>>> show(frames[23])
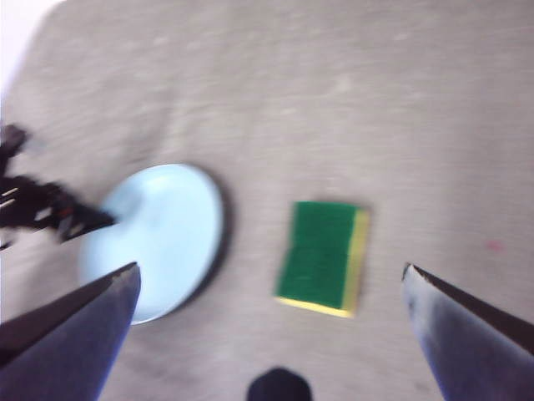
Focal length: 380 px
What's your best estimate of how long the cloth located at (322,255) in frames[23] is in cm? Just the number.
10.6
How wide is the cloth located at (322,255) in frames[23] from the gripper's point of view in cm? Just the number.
7.4
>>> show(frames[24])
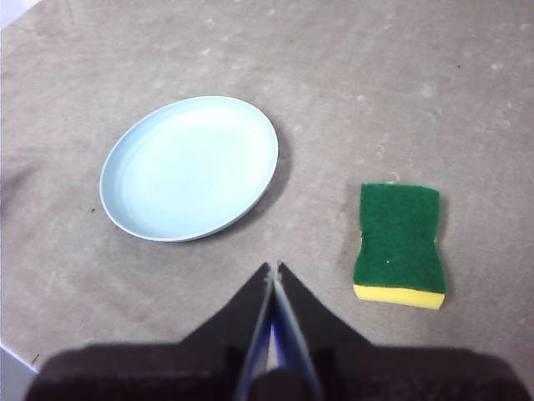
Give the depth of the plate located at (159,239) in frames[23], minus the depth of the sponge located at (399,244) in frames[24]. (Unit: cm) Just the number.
16.4
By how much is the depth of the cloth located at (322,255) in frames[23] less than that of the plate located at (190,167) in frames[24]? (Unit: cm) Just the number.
7.7
